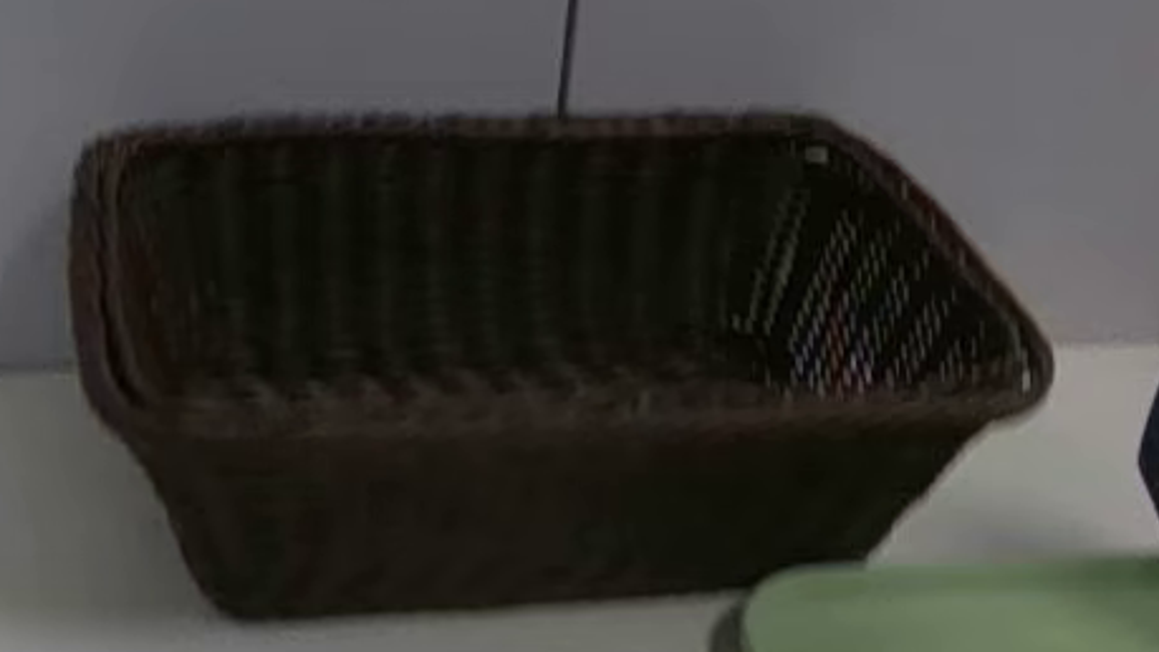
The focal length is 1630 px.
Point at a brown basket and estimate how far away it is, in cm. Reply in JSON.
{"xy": [513, 357], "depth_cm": 64.3}
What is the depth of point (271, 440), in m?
0.446
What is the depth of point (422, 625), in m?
0.532
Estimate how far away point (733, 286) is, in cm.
64.7
